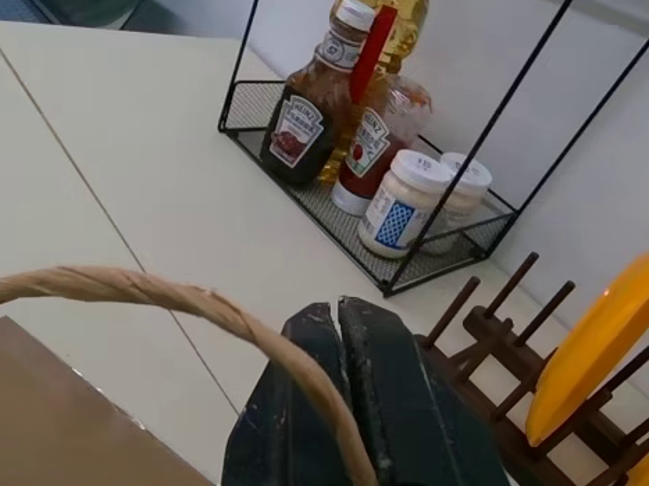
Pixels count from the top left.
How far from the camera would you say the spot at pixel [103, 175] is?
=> Around 19.3 inches.
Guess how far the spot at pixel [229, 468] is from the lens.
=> About 2.4 inches from the camera.
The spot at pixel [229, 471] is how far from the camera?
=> Depth: 2.4 inches.
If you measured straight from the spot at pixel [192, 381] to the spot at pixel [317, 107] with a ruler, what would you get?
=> My estimate is 12.5 inches.
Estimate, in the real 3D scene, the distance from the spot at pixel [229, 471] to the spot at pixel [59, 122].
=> That's roughly 21.8 inches.
